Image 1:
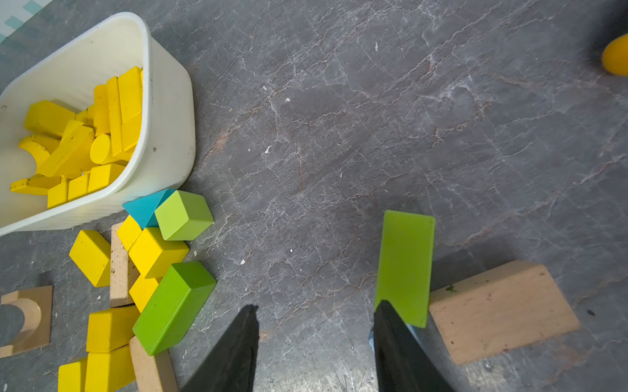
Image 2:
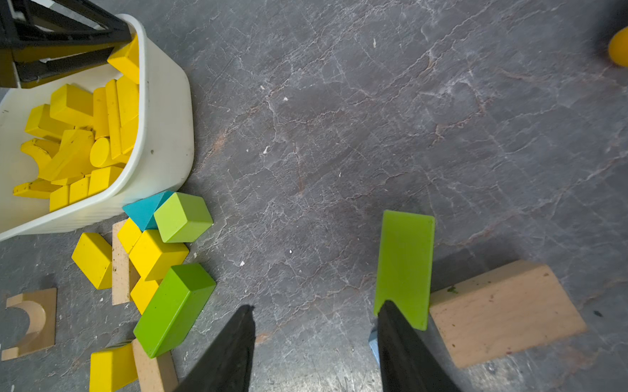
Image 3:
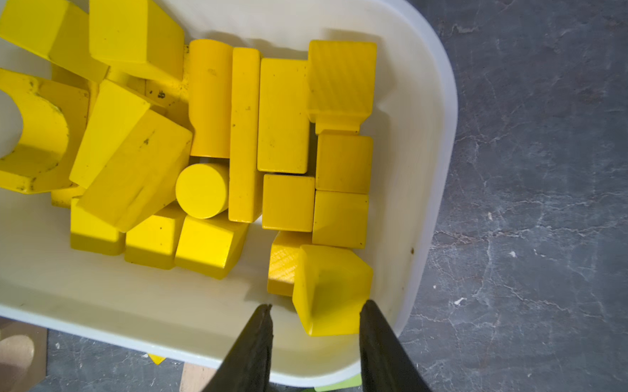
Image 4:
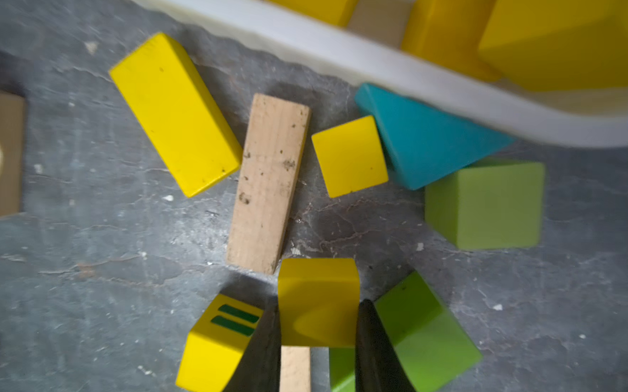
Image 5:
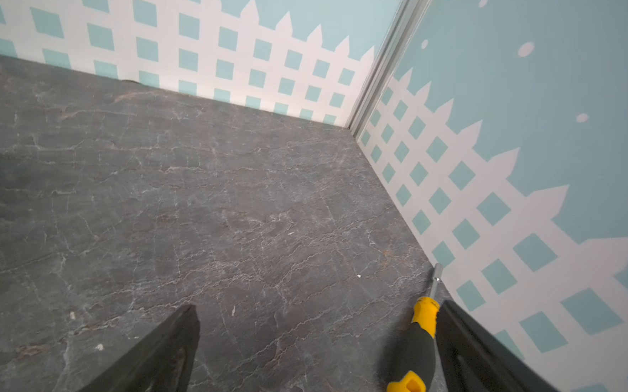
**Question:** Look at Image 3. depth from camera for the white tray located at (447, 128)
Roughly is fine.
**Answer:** The white tray located at (447, 128) sits 10 cm from the camera.

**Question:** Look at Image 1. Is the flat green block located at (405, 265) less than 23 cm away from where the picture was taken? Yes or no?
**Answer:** yes

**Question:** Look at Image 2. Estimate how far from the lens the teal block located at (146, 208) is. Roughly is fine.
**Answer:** From the look of it, the teal block located at (146, 208) is 22 cm from the camera.

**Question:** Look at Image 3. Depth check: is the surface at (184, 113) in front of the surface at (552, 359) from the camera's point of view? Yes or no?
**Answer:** yes

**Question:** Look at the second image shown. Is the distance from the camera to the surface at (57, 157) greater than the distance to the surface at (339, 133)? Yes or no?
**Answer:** yes

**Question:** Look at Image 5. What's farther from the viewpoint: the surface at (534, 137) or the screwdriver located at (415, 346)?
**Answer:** Between the surface at (534, 137) and the screwdriver located at (415, 346), the object deeper in the scene is the surface at (534, 137).

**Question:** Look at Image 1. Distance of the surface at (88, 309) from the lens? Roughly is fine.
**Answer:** The z-distance from the camera to the surface at (88, 309) is 26 cm.

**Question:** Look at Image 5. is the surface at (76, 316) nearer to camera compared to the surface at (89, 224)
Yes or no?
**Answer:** yes

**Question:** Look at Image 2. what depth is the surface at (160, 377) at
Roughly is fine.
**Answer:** From the lens, the surface at (160, 377) is about 20 cm away.

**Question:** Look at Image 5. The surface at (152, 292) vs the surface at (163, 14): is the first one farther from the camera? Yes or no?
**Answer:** no

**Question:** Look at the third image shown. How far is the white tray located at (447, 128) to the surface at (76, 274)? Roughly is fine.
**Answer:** The actual distance between the white tray located at (447, 128) and the surface at (76, 274) is close to 20 cm.

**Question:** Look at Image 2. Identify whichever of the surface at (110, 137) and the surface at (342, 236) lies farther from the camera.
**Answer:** When the surface at (110, 137) and the surface at (342, 236) are compared by camera distance, the farther is the surface at (110, 137).

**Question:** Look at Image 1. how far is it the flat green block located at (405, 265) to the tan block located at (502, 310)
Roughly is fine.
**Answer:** The distance from the flat green block located at (405, 265) to the tan block located at (502, 310) is 5 cm.

